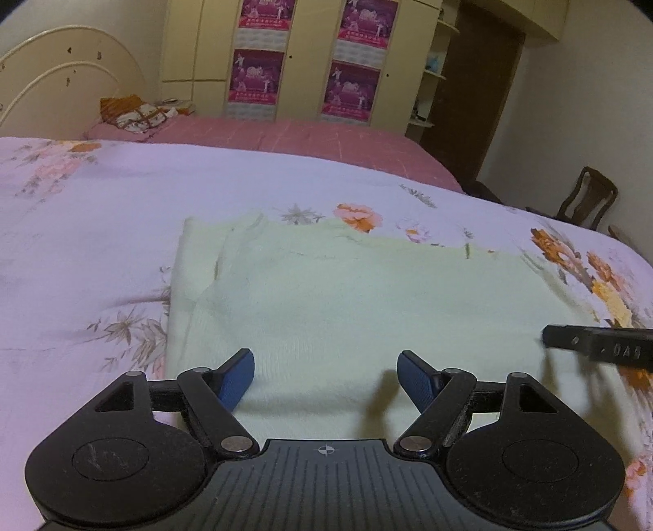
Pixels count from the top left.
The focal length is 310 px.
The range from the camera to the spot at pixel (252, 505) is 0.04 metres.
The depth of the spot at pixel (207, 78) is 1.86 metres.
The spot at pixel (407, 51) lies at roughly 1.83 metres from the camera.
